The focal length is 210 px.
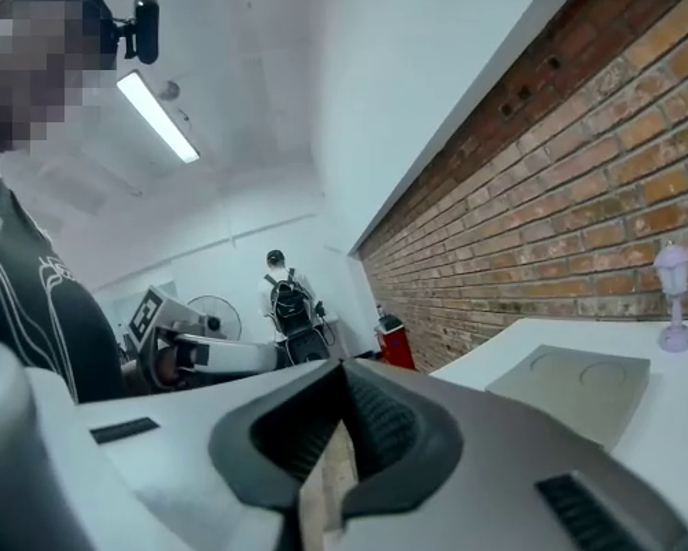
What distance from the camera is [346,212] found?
1.893 m

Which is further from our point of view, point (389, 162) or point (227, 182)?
point (227, 182)

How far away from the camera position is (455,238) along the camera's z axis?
0.824 meters

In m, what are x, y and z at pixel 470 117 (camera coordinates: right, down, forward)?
(0.420, -0.508, 0.499)

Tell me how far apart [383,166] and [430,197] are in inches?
10.93

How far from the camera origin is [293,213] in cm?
256.6

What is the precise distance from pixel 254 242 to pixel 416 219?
2.085 meters

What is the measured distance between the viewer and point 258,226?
2.500 metres

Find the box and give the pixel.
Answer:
(580, 382)

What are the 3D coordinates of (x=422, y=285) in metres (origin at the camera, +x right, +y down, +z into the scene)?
(0.489, 0.067, 1.258)

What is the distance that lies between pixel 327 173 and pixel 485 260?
1900 millimetres

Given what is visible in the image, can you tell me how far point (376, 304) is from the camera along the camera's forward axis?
250.7 centimetres

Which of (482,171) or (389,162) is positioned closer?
(482,171)

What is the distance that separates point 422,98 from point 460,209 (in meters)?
0.440

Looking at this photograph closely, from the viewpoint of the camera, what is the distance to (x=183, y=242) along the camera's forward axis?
235.3 centimetres

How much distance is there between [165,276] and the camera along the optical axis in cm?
231.6

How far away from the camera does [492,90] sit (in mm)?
376

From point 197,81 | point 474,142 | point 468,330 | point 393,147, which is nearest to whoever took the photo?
point 474,142
